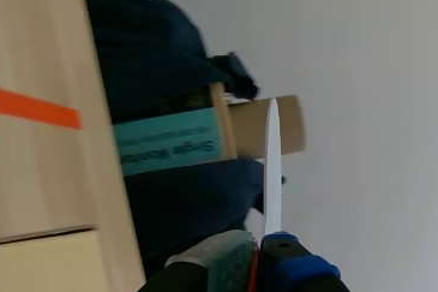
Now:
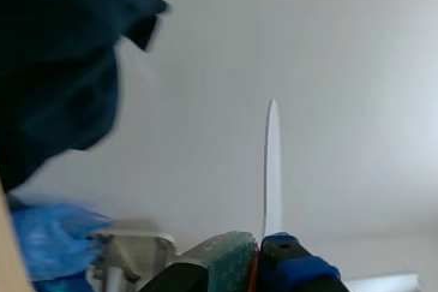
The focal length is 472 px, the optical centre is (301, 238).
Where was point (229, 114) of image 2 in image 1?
[336, 253]
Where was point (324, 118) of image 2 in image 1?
[427, 248]
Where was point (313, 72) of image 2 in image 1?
[412, 209]
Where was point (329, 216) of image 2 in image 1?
out of view
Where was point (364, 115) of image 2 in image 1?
out of view
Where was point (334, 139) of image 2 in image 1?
out of view
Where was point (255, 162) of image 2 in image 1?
out of view
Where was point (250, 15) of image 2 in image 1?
[350, 168]
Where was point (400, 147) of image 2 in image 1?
out of view
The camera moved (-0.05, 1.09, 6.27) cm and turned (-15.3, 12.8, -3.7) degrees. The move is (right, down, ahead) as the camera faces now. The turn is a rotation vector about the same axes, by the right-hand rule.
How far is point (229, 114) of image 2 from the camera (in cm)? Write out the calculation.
Match in image 1: (336, 253)
Lens distortion: small
Without the rotation = (336, 253) rotated by (15.3, -12.8, 3.7) degrees = (232, 123)
Parallax in y = 123 − 114 = 9 px, too small to triangulate
Depth by eye ≈ 139.0 cm
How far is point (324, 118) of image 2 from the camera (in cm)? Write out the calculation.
Match in image 1: (427, 248)
Lens distortion: small
Without the rotation = (427, 248) rotated by (15.3, -12.8, 3.7) degrees = (323, 126)
Parallax in y = 126 − 118 = 8 px, too small to triangulate
Depth by eye ≈ 145.2 cm
